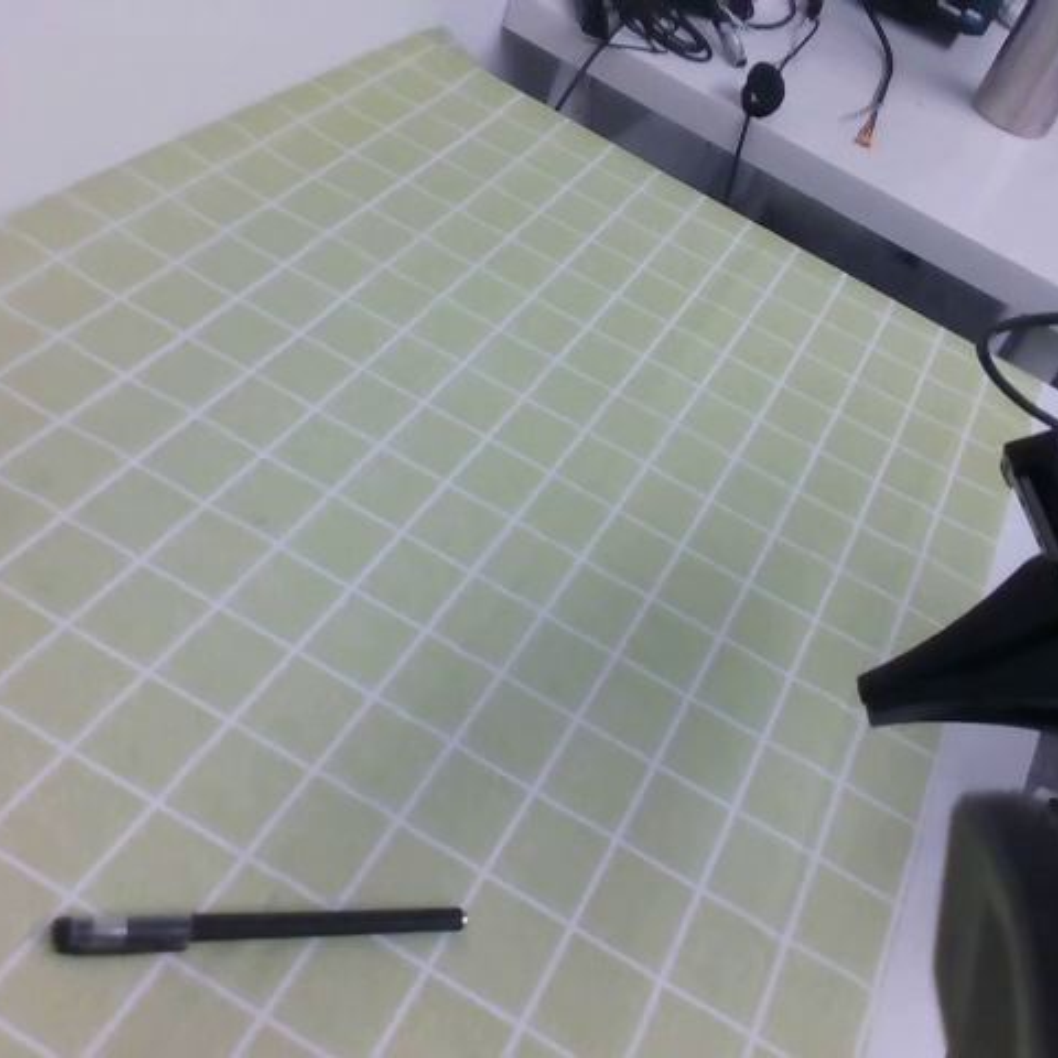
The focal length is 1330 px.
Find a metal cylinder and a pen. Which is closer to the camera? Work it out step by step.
Metal cylinder: at (1043, 45), depth ≈ 100.2 cm
Pen: at (256, 929), depth ≈ 47.7 cm
Comparison: 47.7 < 100.2
Answer: pen
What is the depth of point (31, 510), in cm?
57.5
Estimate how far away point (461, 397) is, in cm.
72.3
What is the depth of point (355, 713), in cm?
55.7
